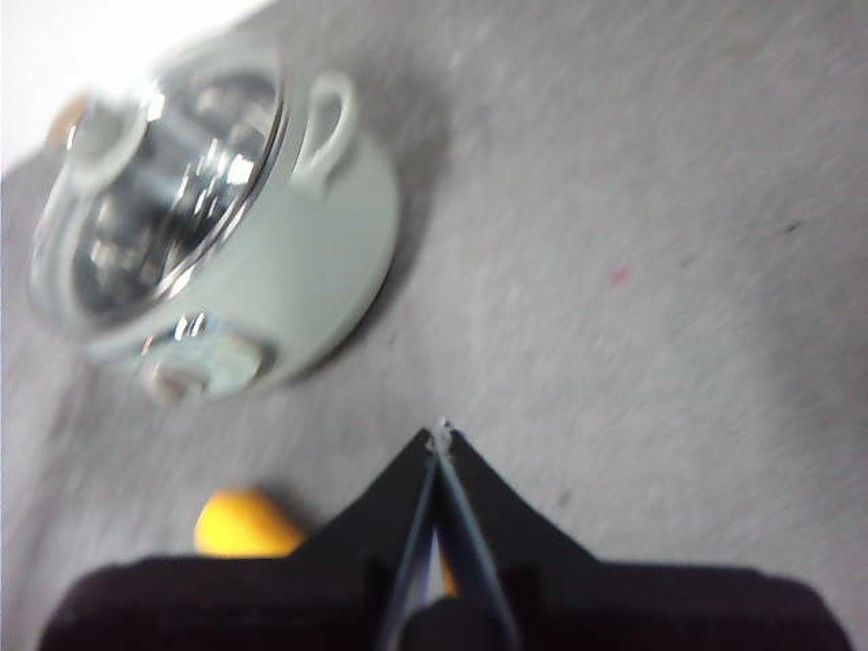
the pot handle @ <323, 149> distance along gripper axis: 23.6 centimetres
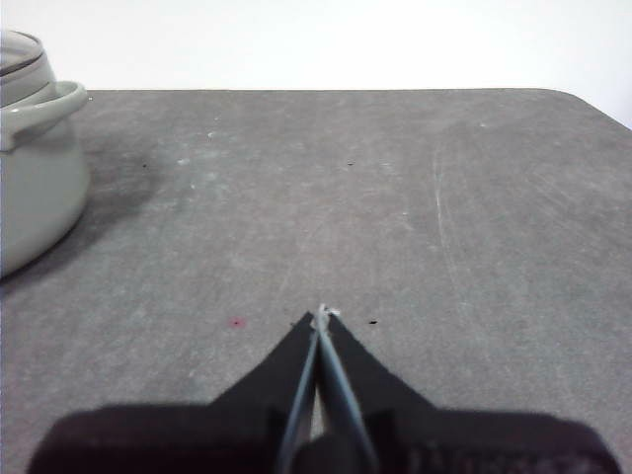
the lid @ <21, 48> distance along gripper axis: 22.9 centimetres
